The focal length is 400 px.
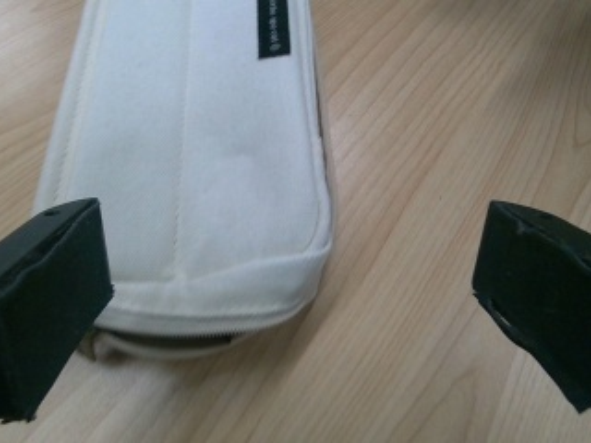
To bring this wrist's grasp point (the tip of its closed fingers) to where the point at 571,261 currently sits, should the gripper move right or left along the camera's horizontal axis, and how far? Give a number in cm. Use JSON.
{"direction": "right", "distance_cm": 4.7}

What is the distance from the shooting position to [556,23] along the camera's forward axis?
0.882 feet

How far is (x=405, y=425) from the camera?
152 mm

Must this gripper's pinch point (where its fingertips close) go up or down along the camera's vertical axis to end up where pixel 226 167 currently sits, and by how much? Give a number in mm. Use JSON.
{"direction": "up", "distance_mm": 21}

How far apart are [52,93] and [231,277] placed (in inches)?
6.00

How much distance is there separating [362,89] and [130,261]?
157 millimetres

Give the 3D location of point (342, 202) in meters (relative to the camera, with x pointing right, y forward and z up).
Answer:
(0.021, 0.189, 0.009)

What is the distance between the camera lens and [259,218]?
5.13 inches

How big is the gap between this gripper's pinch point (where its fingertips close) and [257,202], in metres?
0.027

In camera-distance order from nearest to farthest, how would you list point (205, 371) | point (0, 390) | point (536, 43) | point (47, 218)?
point (0, 390) → point (47, 218) → point (205, 371) → point (536, 43)

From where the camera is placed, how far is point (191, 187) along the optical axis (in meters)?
0.137

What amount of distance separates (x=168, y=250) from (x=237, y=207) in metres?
0.026

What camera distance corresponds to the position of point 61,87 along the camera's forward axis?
19.7 cm

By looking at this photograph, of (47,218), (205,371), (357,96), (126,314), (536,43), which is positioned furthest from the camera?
(536,43)

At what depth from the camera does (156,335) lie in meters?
0.118

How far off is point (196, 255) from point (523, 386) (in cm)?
13.8

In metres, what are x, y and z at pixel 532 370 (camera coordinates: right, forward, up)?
(0.095, 0.167, -0.060)

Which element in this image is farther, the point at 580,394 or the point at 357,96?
the point at 357,96

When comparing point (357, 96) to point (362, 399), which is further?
point (357, 96)

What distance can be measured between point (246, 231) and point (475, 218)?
0.395 ft

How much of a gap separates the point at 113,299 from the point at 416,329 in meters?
0.118

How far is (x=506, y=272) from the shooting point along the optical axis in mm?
90

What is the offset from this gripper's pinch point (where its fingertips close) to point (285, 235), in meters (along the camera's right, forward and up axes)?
(-0.005, 0.015, -0.002)

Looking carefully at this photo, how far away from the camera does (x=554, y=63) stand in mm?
251

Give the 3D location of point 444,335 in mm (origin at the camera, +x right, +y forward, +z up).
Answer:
(60, 169, -47)

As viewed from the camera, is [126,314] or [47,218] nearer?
[47,218]

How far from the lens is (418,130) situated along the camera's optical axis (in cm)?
21.4
